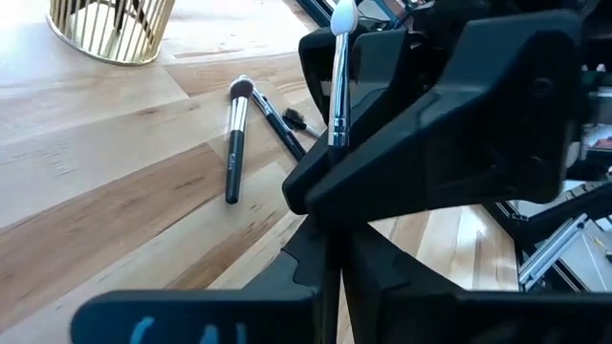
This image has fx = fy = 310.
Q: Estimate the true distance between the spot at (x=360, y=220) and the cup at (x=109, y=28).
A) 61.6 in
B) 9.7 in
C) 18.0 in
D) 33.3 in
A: B
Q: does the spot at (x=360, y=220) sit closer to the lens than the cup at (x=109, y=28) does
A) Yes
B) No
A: A
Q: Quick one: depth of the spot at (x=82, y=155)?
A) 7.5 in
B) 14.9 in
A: A
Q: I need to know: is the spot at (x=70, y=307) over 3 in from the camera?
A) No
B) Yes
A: B
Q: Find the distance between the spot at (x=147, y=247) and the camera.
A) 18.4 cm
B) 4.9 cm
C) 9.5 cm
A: A
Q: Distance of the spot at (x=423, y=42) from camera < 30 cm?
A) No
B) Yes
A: B
